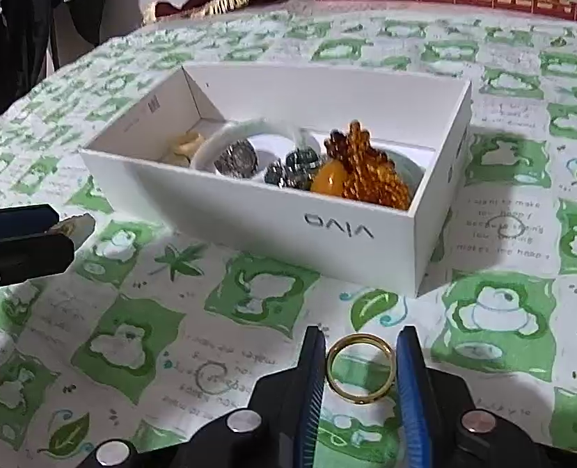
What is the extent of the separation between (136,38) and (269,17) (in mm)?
224

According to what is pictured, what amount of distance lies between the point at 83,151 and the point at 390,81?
165 mm

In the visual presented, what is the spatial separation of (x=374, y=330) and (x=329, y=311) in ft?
0.064

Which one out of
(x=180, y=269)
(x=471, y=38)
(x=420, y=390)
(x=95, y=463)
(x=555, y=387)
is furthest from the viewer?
(x=471, y=38)

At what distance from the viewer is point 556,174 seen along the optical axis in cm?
18.0

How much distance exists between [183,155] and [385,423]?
0.656 feet

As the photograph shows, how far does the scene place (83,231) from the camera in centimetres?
18.1

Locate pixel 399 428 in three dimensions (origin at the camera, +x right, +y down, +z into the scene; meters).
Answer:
(0.033, 0.062, 0.122)

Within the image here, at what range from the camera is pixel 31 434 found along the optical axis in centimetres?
14.5

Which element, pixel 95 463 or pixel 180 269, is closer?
pixel 95 463

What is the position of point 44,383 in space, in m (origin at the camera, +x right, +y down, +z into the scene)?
(-0.113, 0.066, 0.163)

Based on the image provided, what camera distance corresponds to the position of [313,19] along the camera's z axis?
0.410m

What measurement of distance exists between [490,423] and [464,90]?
147 millimetres

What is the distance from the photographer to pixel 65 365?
0.551ft

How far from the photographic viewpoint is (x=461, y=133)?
17.6cm

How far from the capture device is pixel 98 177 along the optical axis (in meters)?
0.224

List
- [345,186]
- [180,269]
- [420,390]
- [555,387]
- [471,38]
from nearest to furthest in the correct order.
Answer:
1. [420,390]
2. [555,387]
3. [345,186]
4. [180,269]
5. [471,38]

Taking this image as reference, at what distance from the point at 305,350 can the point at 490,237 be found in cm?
10.3

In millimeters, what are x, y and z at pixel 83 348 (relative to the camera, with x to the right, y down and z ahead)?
(-94, 50, 173)

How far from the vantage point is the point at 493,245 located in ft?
0.530

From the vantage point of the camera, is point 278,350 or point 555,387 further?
point 278,350

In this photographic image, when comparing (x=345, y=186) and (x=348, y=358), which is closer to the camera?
(x=348, y=358)

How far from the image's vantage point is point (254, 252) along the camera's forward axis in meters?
0.191
